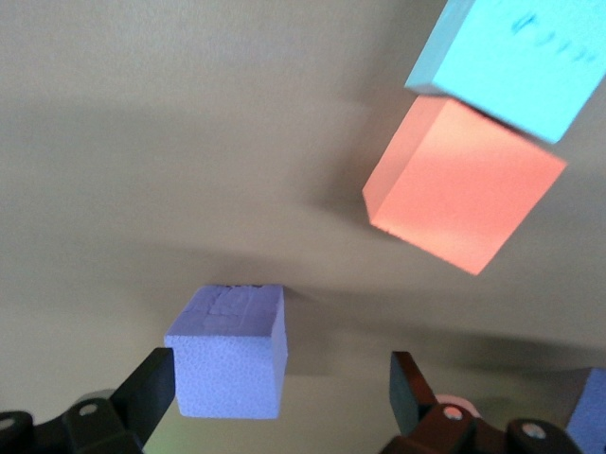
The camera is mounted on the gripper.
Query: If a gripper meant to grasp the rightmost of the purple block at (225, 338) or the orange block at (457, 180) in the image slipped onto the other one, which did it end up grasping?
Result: the purple block
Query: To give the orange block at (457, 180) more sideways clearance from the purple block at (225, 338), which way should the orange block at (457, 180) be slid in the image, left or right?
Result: right
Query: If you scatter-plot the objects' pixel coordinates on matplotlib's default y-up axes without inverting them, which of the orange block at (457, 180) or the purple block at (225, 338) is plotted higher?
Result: the purple block
